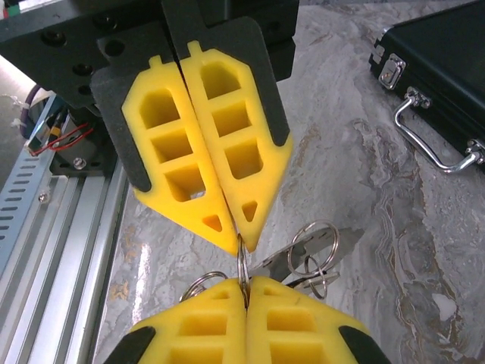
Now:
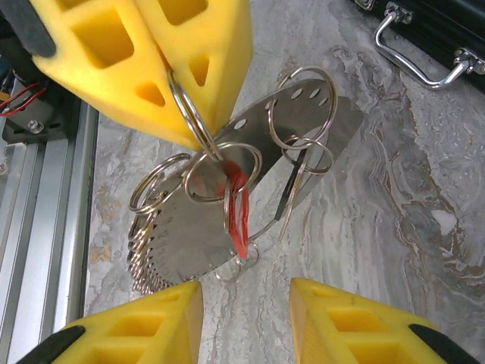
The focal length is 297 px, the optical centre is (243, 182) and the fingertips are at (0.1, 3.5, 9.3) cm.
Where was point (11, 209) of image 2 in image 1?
[47, 236]
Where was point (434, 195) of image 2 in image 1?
[436, 278]
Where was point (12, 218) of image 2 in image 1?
[47, 243]
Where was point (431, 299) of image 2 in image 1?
out of view
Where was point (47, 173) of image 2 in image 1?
[82, 205]
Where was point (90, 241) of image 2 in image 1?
[111, 277]
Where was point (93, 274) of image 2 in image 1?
[110, 309]
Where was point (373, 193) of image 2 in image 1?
[377, 268]
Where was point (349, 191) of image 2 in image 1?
[355, 263]
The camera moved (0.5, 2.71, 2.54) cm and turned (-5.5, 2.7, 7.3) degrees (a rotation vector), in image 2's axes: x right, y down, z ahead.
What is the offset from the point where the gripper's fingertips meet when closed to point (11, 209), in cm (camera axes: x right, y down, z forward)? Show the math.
In image 1: (47, 236)
Lens distortion: small
Corrected for the turn = (47, 236) rotated by (5.5, -2.7, -7.3) degrees = (37, 234)
Shift in x = 37 − 11 = 26 px
Pixels from centre = 37 − 243 = -206 px
Depth = (focal length × move right − pixels from centre × move ahead) ÷ shift = (297 × 0.5 − (-206) × 2.54) ÷ 26 = (148.5 − (-523.24)) ÷ 26 = 671.74 ÷ 26 = 25.8 cm
Right of the camera ≈ -20.4 cm
Down from the camera ≈ 2.4 cm
Offset = (right, down, depth) − fingertips = (-20.4, 2.4, 25.8) − (0.1, 3.5, 9.3) = (-20.5, -1.1, 16.5) cm
Is that point where the fingertips would close? no
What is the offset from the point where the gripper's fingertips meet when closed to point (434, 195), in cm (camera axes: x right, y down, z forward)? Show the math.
In image 1: (436, 278)
Lens distortion: small
Corrected for the turn = (436, 278) rotated by (5.5, -2.7, -7.3) degrees = (421, 222)
Shift in y = 222 − 195 = 27 px
Pixels from centre = 222 − 182 = 40 px
Depth = (focal length × move down − pixels from centre × move ahead) ÷ shift = (297 × 2.71 − 40 × 2.54) ÷ 27 = (804.87 − 101.6) ÷ 27 = 703.27 ÷ 27 = 26.0 cm
Right of the camera ≈ 16.9 cm
Down from the camera ≈ 1.1 cm
Offset = (right, down, depth) − fingertips = (16.9, 1.1, 26.0) − (0.1, 3.5, 9.3) = (16.8, -2.4, 16.7) cm
Is that point where the fingertips would close? no
